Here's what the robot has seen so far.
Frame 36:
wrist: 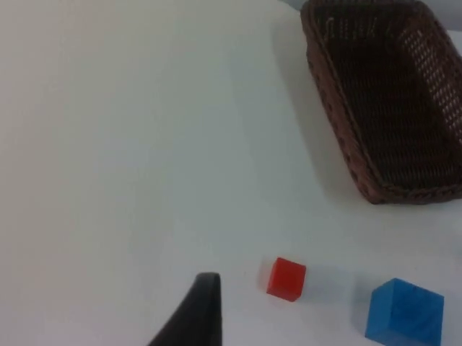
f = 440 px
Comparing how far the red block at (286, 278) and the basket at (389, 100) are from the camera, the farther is the basket.
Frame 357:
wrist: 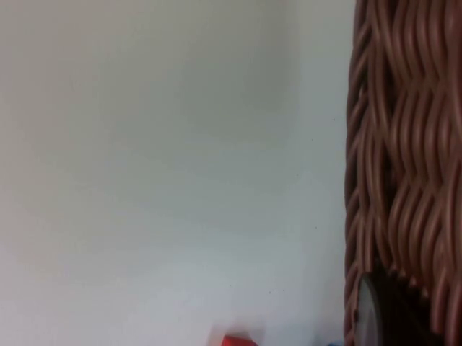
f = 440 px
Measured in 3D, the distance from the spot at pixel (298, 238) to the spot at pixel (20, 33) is 0.256 m.
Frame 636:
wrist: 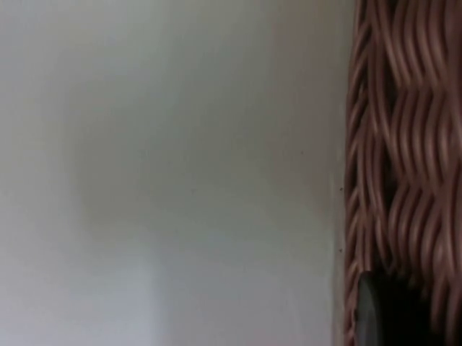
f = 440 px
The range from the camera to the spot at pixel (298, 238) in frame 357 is 0.378 m.
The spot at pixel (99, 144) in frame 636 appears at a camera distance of 0.121 m.
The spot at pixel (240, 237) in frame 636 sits 0.144 m from the camera.
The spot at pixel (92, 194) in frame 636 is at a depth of 0.123 m.
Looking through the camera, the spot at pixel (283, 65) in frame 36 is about 0.589 m away.
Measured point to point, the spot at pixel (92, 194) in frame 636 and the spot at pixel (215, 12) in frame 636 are 0.062 m apart.
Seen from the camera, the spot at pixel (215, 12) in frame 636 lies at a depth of 0.126 m.
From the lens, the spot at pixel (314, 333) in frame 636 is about 0.164 m away.
